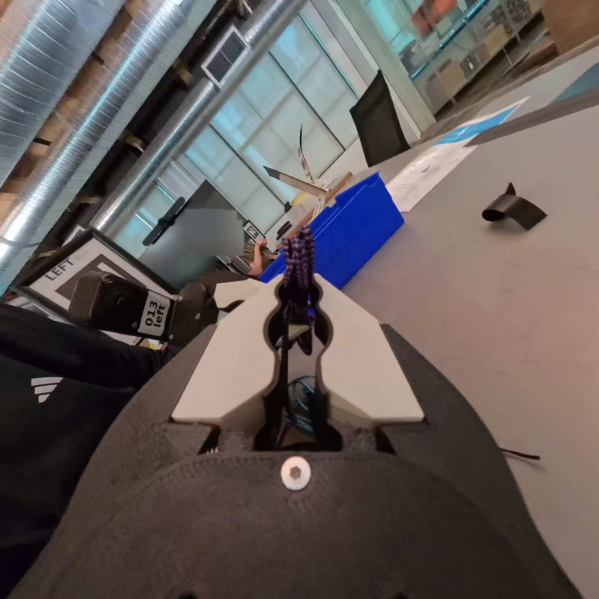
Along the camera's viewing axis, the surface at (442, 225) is 357 millimeters out.
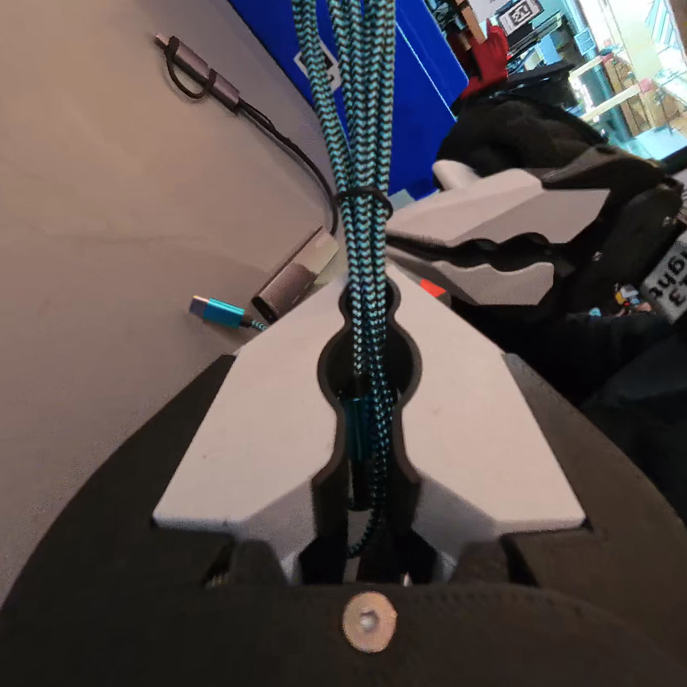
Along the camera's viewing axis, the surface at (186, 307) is 217 millimeters out.
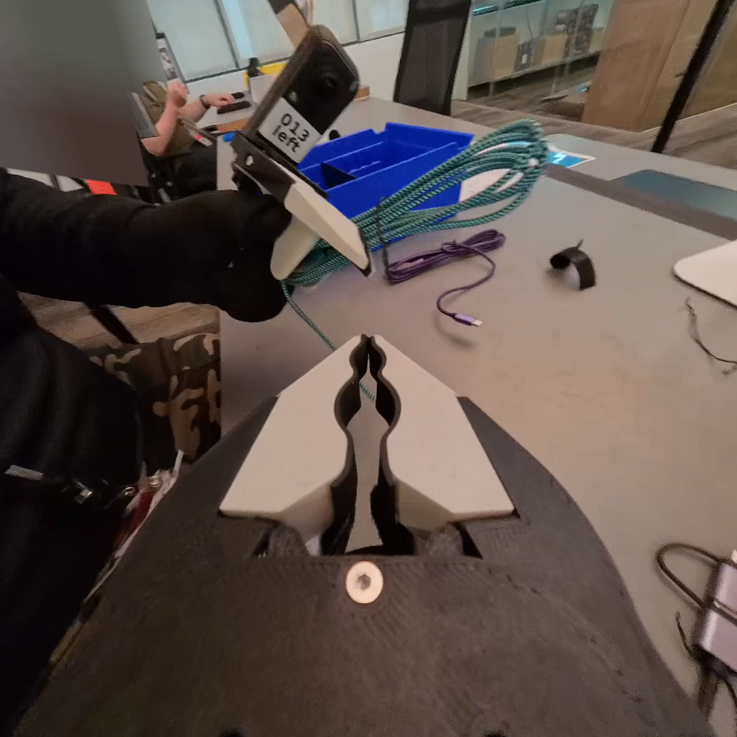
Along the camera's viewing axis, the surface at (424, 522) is 69 millimeters out.
